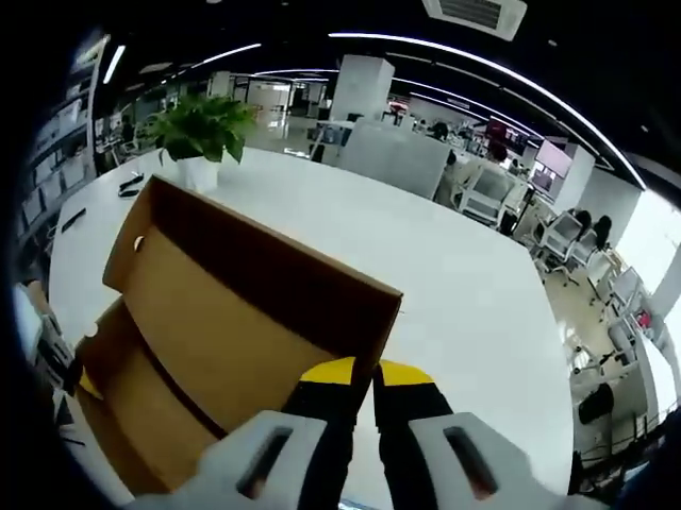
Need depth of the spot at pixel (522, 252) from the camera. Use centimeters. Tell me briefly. From the viewpoint of this photo, the spot at pixel (522, 252) is 73.1 cm away.
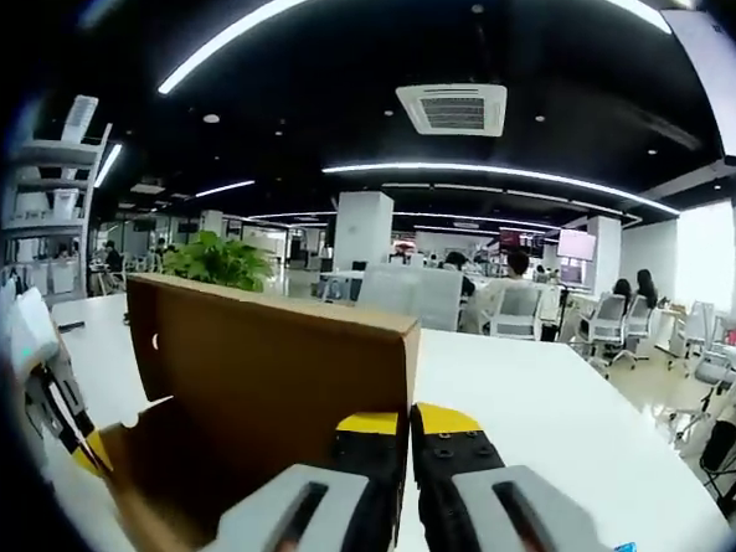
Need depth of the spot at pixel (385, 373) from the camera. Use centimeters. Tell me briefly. From the viewpoint of this photo, the spot at pixel (385, 373) is 10.2 cm away.
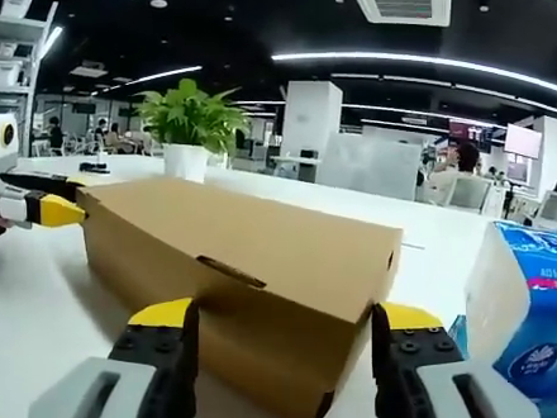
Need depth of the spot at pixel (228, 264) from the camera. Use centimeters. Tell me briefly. From the viewpoint of this photo, the spot at pixel (228, 264) is 12.2 cm away.
